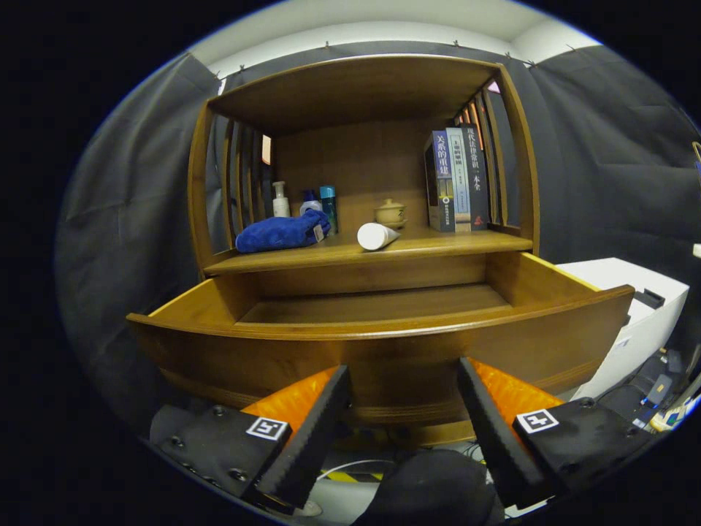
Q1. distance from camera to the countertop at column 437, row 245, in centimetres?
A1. Close to 33.1 cm.

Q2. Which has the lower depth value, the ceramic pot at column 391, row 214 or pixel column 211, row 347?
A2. Pixel column 211, row 347 is in front.

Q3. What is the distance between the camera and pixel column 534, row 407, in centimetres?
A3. Around 6.1 cm.

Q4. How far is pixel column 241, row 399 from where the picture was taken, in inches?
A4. 7.0 in or so.

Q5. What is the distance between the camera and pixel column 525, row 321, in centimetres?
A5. 11.6 cm, roughly.

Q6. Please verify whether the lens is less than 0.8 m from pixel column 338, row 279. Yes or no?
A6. Yes.

